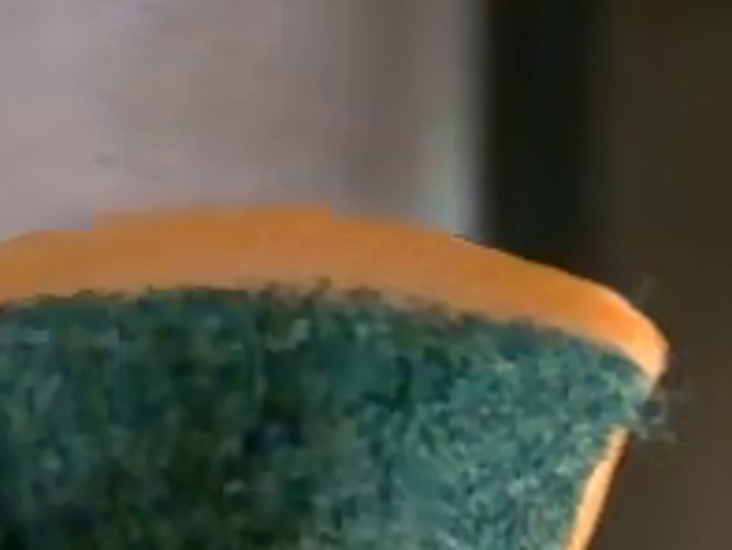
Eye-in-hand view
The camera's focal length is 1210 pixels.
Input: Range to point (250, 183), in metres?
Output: 0.176 metres
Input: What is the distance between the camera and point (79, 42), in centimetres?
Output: 17.3 centimetres
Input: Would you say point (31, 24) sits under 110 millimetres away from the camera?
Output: no
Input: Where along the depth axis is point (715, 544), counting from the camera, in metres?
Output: 0.197 metres
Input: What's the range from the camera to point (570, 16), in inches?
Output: 7.6 inches
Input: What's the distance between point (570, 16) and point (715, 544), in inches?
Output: 3.4 inches
